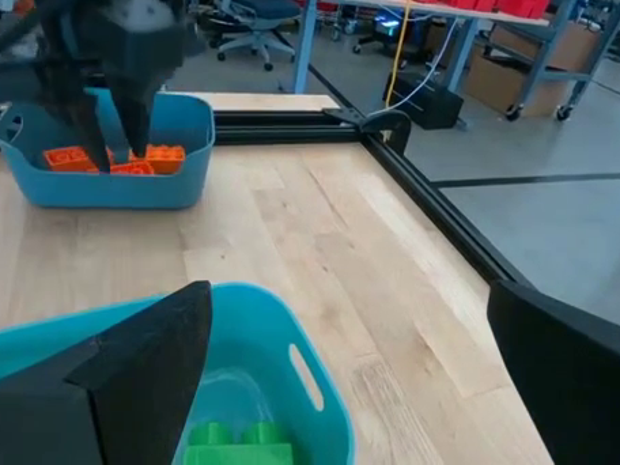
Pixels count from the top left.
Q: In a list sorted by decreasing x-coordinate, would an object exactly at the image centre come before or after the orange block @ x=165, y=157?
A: Before
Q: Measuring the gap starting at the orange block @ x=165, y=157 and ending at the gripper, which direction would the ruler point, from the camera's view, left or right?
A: Right
